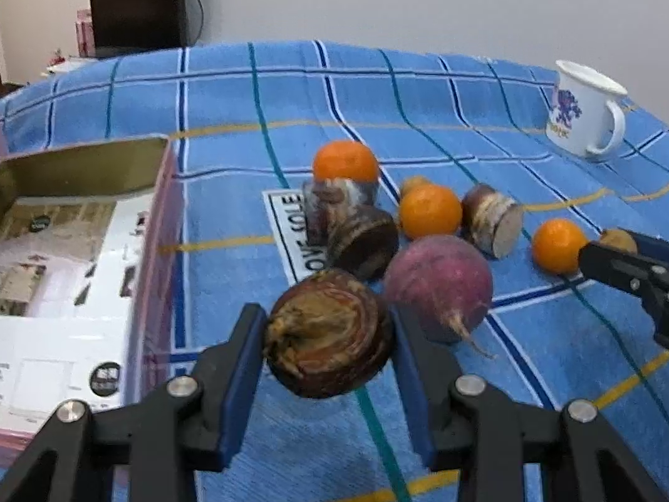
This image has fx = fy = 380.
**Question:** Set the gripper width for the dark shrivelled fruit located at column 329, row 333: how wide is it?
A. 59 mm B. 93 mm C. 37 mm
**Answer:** C.

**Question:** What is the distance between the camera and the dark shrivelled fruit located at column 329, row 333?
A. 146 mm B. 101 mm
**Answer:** B.

